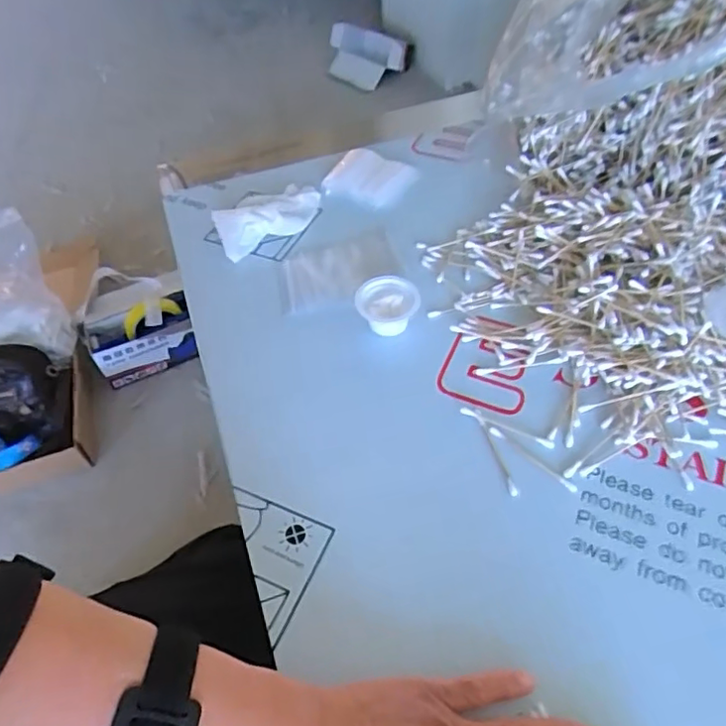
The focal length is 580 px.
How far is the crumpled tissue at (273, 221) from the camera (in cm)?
59.0
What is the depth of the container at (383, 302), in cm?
50.2
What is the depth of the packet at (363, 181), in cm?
63.4
